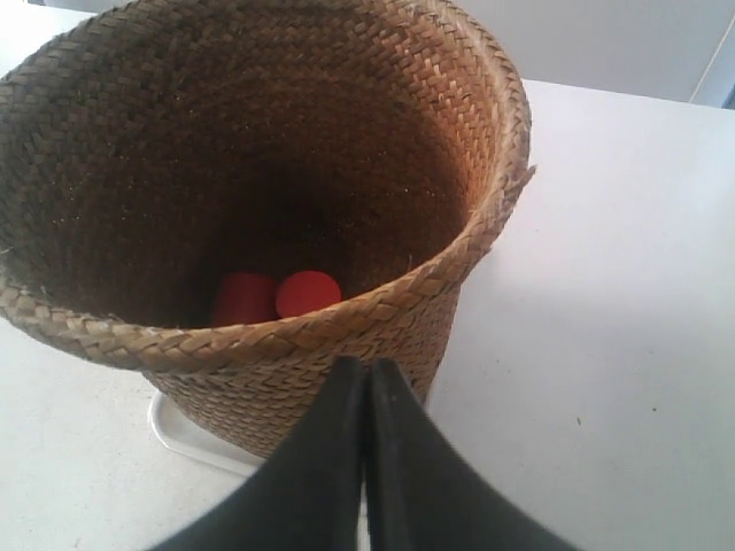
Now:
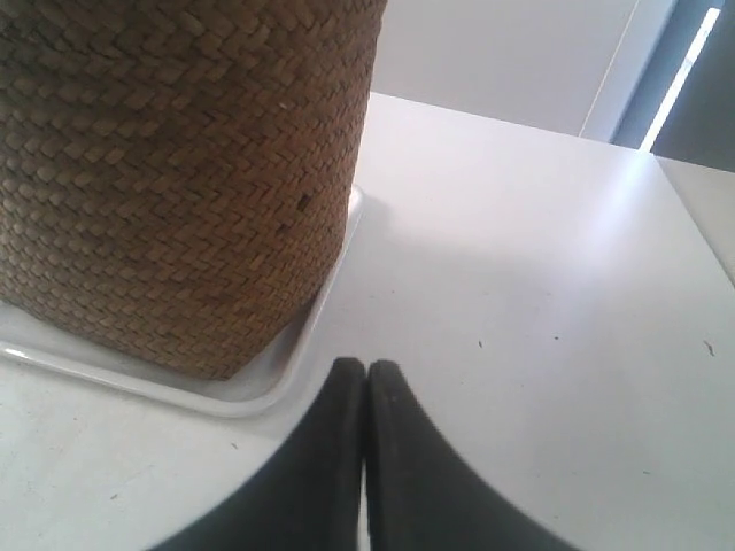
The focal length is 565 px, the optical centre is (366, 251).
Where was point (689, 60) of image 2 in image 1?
out of view
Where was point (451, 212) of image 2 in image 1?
[557, 250]
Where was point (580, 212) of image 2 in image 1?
[698, 232]
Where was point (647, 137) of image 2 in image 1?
out of view
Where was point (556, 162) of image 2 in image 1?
[678, 154]
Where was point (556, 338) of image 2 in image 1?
[654, 409]
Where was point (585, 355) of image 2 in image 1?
[681, 429]
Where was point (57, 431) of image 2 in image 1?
hidden
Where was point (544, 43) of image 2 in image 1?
out of view
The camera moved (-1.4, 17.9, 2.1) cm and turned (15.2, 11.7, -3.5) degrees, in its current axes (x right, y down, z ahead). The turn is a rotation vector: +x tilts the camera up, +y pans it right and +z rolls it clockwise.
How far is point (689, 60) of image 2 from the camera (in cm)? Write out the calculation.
Same point in image 1: out of view, so can't triangulate
Estimated depth ≈ 101.3 cm
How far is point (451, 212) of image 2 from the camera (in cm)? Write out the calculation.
Same point in image 1: (557, 250)
Lens distortion: small
Without the rotation = (557, 250) rotated by (-15.2, -11.7, 3.5) degrees = (434, 409)
Disparity in y = 409 − 212 = 197 px
Pixels from centre = 409 − 251 = 158 px
Depth = (focal length × move down − pixels from centre × move ahead) ÷ disparity = (565 × 17.9 − 158 × 2.1) ÷ 197 = (10113.5 − 331.8) ÷ 197 = 9781.7 ÷ 197 = 49.7 cm
